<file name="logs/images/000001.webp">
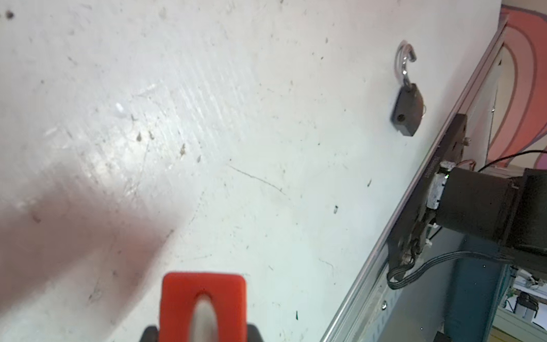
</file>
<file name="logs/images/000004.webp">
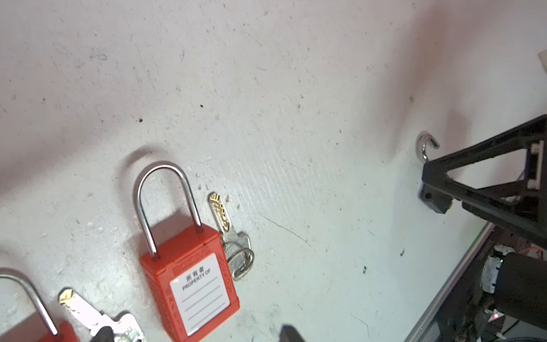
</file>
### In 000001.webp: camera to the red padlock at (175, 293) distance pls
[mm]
84 mm.

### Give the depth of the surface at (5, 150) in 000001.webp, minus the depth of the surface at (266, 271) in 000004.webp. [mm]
-155 mm.

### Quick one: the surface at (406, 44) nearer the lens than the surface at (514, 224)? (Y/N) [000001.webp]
Y.

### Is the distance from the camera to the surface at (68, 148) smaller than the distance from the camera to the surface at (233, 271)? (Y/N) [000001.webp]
Y.

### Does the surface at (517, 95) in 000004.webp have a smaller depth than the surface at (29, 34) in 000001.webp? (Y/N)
N.

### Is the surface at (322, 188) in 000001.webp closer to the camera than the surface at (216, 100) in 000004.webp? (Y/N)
N.

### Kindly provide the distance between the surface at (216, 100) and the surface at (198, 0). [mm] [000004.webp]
49 mm.

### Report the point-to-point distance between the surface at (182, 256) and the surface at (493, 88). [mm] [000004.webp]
394 mm.

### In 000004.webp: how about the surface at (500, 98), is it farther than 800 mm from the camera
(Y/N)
N.

